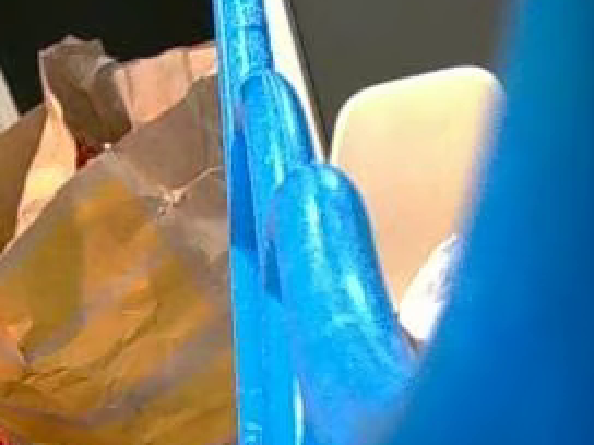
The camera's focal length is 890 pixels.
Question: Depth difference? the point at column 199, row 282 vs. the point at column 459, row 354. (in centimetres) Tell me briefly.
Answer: Around 36.5cm deeper.

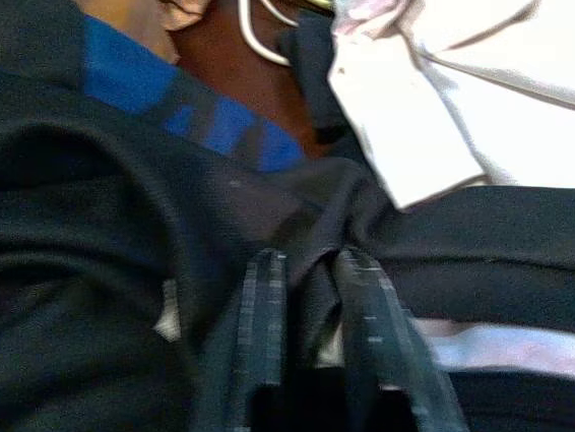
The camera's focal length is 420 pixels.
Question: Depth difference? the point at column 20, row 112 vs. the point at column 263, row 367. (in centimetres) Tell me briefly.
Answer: Around 2.6cm deeper.

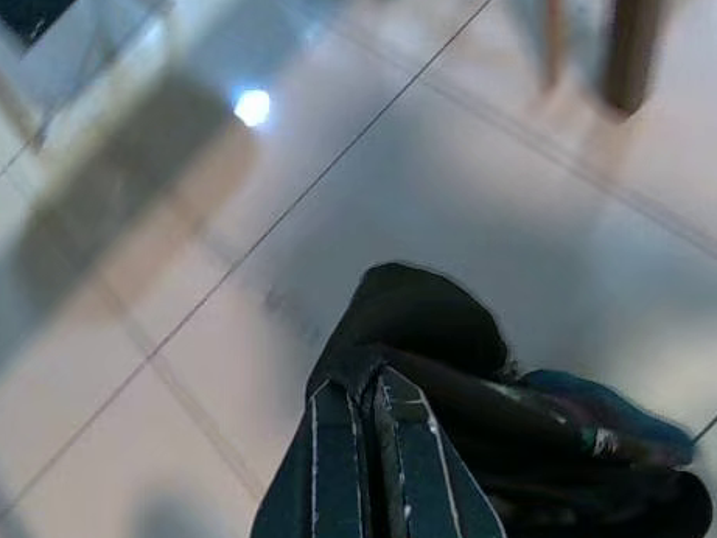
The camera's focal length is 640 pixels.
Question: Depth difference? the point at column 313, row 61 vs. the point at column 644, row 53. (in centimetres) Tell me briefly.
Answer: Around 27.6cm deeper.

